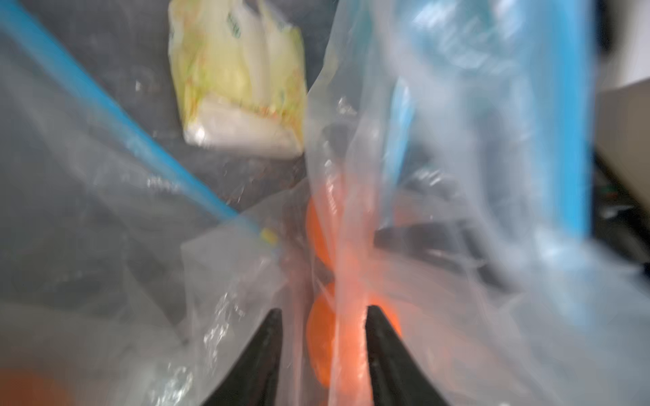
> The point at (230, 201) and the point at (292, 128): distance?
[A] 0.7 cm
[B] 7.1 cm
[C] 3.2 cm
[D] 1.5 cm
B
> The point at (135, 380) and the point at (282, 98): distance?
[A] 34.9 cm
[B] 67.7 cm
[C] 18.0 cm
C
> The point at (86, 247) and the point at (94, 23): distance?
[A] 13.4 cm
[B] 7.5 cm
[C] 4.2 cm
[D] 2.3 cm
A
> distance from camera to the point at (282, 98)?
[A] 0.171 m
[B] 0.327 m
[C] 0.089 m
A
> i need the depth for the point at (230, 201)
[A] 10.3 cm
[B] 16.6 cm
B
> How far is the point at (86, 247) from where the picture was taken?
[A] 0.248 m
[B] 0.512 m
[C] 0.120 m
C
